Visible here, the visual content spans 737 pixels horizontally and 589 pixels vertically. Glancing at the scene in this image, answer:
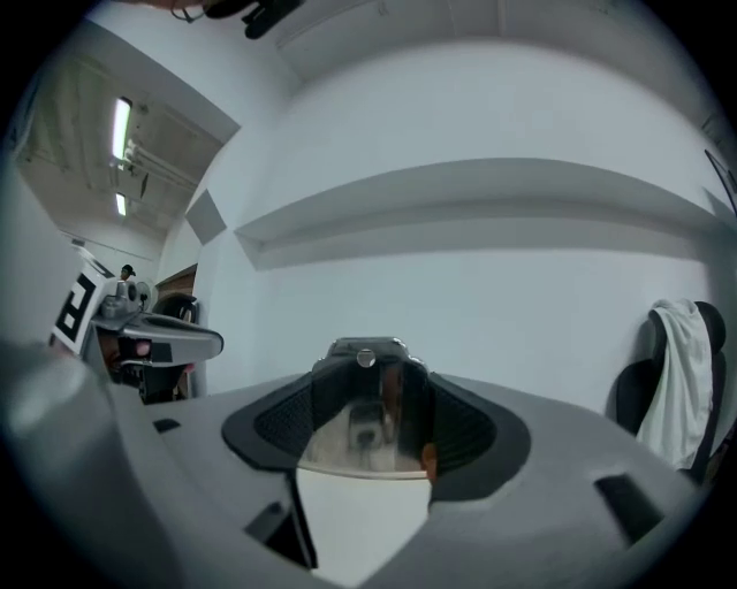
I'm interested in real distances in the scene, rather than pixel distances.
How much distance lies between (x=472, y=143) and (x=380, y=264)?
15.98 inches

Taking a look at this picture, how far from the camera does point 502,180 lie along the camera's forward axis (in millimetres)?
334

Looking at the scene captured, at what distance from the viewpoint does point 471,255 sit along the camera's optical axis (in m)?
0.43

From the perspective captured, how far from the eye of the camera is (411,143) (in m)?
0.36

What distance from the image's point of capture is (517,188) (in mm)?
345

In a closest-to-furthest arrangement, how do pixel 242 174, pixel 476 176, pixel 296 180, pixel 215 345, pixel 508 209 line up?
pixel 215 345 < pixel 476 176 < pixel 508 209 < pixel 296 180 < pixel 242 174

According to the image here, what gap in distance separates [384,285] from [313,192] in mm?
348

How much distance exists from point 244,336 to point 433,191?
0.93m

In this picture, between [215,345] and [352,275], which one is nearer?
[215,345]

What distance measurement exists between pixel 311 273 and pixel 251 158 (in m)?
0.77

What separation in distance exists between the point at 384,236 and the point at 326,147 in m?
0.37

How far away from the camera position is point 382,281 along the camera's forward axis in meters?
0.51

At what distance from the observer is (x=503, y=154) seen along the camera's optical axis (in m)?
0.27

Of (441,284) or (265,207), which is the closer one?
(441,284)

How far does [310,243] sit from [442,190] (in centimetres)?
50.5

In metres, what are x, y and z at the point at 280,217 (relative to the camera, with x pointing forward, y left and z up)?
(0.584, 0.334, 0.273)

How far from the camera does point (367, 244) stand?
55.6 centimetres

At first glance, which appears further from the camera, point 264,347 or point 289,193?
point 264,347

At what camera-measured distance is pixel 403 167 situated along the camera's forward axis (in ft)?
1.17

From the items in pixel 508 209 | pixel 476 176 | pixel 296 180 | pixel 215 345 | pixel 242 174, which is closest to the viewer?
pixel 215 345

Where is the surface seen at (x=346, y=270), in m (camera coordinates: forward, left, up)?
(0.571, 0.078, 0.065)

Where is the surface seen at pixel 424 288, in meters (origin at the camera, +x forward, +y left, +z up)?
(0.464, -0.150, 0.006)

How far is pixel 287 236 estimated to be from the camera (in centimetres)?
72.5
